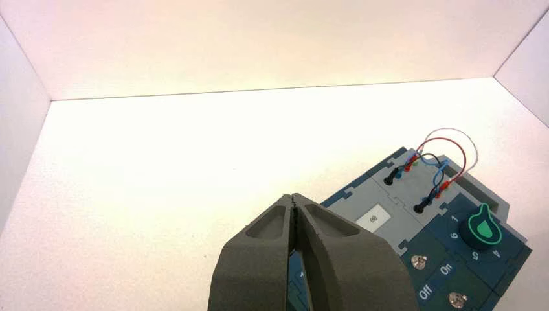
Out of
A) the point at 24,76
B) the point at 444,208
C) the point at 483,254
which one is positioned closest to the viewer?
the point at 483,254

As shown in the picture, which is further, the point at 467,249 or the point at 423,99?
the point at 423,99

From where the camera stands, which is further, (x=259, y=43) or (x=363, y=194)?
(x=259, y=43)

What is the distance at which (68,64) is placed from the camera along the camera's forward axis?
53.0 centimetres

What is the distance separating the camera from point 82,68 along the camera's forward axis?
54.0 centimetres

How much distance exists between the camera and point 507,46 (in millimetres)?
677

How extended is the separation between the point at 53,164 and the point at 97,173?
0.267ft

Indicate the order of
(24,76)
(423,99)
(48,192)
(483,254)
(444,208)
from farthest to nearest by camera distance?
(423,99)
(24,76)
(48,192)
(444,208)
(483,254)

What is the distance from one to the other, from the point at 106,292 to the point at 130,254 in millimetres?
54

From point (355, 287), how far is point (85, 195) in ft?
1.657

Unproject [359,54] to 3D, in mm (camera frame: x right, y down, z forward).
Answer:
(192, -231, 625)

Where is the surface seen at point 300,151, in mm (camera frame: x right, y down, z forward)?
(52, -12, 552)

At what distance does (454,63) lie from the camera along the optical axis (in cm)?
68.9

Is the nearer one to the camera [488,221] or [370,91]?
[488,221]

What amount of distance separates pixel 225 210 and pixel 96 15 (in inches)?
15.70

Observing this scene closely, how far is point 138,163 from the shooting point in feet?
1.645

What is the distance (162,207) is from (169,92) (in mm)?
284

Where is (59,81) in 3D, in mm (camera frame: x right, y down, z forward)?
(-427, -153, 552)

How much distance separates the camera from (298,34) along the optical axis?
1.845 ft

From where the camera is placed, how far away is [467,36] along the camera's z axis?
0.633 meters

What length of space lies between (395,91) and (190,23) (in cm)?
50.1

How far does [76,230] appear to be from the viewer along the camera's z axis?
41.7cm

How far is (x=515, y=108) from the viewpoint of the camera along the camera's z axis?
0.683 meters
